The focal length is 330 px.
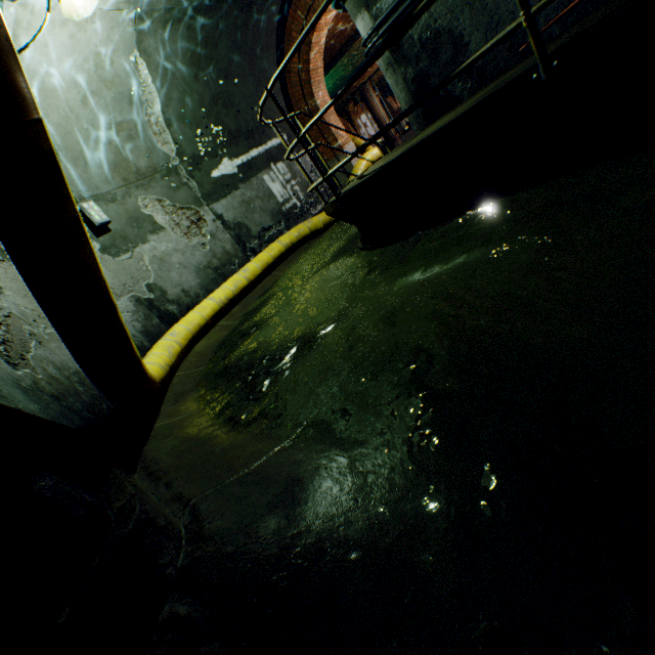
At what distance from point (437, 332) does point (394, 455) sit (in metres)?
1.10

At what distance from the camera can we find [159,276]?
5914mm

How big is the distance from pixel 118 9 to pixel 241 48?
3.28m

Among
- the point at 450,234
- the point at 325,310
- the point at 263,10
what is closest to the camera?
the point at 450,234

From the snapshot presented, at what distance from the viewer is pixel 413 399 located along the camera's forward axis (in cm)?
164

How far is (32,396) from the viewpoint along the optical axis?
2428 millimetres

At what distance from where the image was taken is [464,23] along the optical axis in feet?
10.4

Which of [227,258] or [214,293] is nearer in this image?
[214,293]

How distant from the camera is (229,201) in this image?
752 cm

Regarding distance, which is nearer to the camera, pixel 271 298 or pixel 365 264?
pixel 365 264

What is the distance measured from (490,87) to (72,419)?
4.53 meters

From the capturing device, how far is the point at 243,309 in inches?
254

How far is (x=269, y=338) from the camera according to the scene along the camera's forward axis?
15.5 feet

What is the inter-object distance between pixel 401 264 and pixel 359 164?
705cm

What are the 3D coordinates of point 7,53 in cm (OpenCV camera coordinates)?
(-142, -122, 146)

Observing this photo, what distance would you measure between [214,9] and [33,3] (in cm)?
333

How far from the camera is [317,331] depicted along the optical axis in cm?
373

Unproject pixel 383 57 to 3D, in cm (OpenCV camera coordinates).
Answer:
(63, -305, 370)

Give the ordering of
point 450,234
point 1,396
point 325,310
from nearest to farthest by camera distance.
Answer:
point 1,396 → point 450,234 → point 325,310

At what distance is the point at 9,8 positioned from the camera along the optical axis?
3750 millimetres

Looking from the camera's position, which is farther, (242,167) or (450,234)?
(242,167)

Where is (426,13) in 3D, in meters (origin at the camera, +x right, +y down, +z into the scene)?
(0.99, -3.13, 3.27)

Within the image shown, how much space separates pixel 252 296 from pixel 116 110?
3.88 meters
